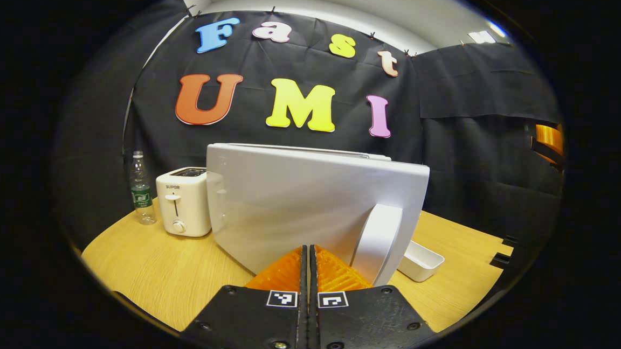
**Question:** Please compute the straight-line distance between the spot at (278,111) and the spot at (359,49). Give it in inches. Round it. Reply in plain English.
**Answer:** My estimate is 31 in.

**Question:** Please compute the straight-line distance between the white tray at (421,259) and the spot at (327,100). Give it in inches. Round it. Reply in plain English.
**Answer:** My estimate is 34 in.

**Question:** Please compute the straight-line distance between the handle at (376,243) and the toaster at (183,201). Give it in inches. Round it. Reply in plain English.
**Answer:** My estimate is 15 in.

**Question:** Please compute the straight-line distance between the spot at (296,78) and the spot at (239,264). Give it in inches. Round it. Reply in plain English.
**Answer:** My estimate is 35 in.

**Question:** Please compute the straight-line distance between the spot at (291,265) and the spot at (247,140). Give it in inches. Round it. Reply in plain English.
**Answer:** My estimate is 28 in.

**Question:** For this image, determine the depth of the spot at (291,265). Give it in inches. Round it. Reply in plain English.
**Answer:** About 4 in.

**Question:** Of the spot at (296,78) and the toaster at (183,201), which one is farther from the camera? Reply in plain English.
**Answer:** Looks like the spot at (296,78).

